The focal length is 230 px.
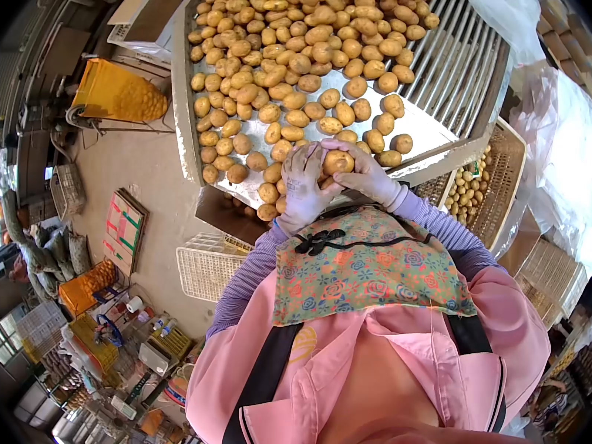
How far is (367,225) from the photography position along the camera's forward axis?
339 millimetres

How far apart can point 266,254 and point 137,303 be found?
2.30 m

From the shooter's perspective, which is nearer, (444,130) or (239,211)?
(444,130)

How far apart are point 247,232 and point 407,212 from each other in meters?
0.65

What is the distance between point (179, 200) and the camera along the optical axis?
1503 millimetres

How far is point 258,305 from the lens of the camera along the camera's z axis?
281 mm

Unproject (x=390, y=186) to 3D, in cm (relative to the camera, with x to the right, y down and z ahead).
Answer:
(16.1, -6.0, 36.0)

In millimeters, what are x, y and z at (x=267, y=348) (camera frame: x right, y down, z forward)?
(-30, 129, 206)

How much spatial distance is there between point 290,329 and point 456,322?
171mm

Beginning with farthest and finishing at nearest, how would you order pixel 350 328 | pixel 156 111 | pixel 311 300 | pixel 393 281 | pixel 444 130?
1. pixel 156 111
2. pixel 444 130
3. pixel 311 300
4. pixel 393 281
5. pixel 350 328

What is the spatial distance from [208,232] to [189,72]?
4.029 ft

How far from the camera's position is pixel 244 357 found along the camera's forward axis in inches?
8.14

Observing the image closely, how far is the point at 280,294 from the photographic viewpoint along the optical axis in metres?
0.26

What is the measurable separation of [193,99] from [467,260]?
73.9cm

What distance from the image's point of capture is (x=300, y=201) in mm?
383

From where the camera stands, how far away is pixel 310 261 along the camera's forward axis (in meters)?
0.29

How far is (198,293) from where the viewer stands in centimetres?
135.3

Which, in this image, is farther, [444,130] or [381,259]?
[444,130]

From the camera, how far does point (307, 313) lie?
0.22 m

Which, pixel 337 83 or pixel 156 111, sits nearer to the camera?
pixel 337 83

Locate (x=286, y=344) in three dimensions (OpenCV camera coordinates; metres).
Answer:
(-0.010, 0.122, 0.204)

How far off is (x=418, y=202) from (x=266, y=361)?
0.34 m

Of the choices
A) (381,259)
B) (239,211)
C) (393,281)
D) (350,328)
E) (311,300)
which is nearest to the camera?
(350,328)
